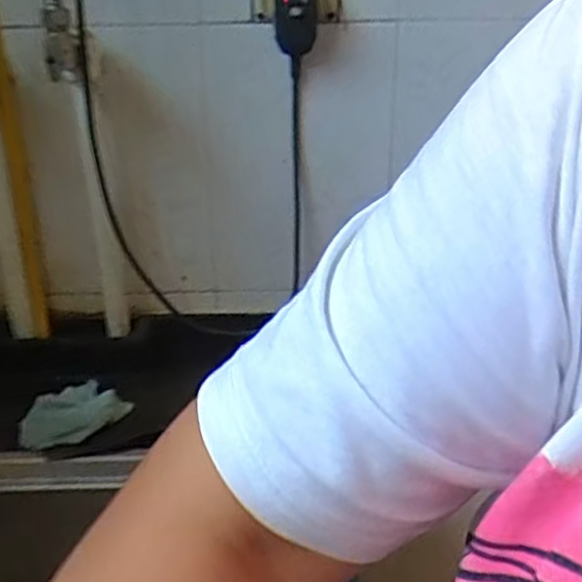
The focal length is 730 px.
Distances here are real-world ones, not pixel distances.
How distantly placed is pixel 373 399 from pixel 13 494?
0.569 metres

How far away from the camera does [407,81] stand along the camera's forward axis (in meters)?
0.762

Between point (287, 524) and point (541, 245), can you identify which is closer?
point (541, 245)

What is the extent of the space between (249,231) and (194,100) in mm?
166

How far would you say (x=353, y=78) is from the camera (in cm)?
74.6

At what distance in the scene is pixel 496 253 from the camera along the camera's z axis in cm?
21.5

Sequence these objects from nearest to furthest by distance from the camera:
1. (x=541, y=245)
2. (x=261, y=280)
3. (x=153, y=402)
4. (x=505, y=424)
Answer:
(x=541, y=245) → (x=505, y=424) → (x=153, y=402) → (x=261, y=280)

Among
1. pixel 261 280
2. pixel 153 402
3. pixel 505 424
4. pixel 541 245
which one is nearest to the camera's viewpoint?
pixel 541 245

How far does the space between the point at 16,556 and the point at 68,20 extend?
1.672 feet

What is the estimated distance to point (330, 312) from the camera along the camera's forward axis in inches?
9.91

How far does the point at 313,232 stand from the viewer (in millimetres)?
816

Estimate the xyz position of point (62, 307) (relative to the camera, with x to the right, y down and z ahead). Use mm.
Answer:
(-272, 20, 872)

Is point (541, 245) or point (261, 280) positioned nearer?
point (541, 245)

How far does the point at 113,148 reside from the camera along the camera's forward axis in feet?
2.474

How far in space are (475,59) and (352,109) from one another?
13.4cm

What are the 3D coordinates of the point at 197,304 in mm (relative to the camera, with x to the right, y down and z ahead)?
(-111, 16, 871)

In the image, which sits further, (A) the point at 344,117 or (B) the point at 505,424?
(A) the point at 344,117

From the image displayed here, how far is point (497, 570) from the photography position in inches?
9.29

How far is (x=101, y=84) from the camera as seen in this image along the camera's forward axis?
2.362 ft

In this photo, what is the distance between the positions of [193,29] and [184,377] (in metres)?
0.368

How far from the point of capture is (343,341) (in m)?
0.242

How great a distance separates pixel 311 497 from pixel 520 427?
7.3cm

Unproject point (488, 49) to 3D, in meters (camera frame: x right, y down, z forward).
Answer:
(0.200, -0.245, 0.739)
